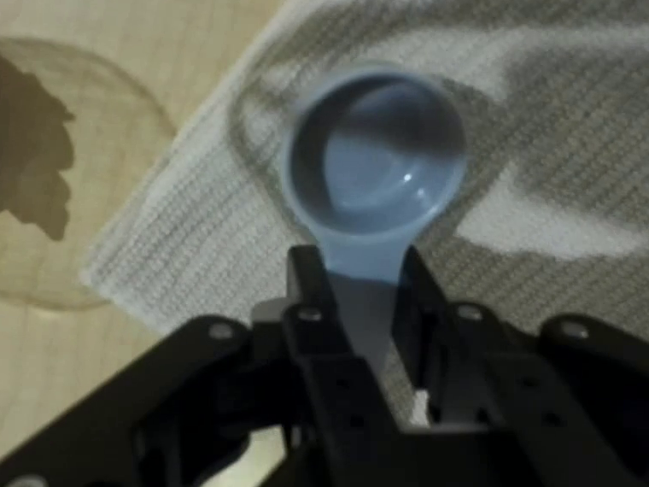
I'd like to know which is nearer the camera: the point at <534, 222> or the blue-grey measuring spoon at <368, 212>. the blue-grey measuring spoon at <368, 212>
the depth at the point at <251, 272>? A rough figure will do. 19 centimetres
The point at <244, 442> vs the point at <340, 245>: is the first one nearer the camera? yes
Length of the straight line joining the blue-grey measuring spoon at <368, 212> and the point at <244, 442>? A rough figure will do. 7 centimetres
